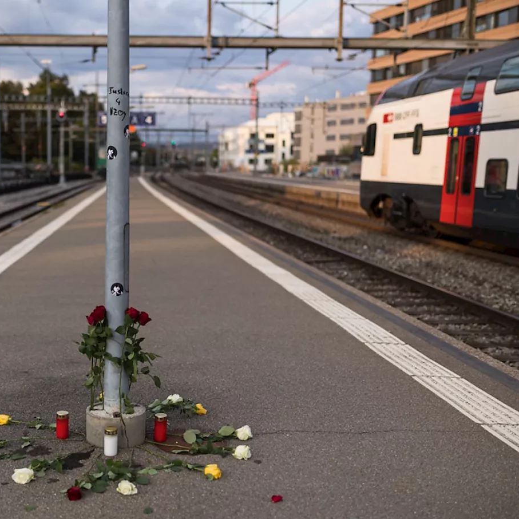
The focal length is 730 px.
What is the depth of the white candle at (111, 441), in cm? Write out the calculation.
Opposite edges: (110, 426), (110, 457)
Physical size ≈ 15.6 cm
Apparent size = 457 - 426 = 31 px
Distance from the camera = focal length * physical size / apparent size = 730 * 15.6 / 31 = 367.4 cm
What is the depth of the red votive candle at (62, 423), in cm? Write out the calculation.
Opposite edges: (62, 410), (62, 439)
Physical size ≈ 15.9 cm
Apparent size = 439 - 410 = 29 px
Distance from the camera = focal length * physical size / apparent size = 730 * 15.9 / 29 = 400.2 cm
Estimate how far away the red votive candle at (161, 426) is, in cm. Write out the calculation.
Opposite edges: (161, 412), (160, 442)
Physical size ≈ 16.3 cm
Apparent size = sqrt((161 - 160)^2 + (442 - 412)^2) = 30 px
Distance from the camera = focal length * physical size / apparent size = 730 * 16.3 / 30 = 396.6 cm
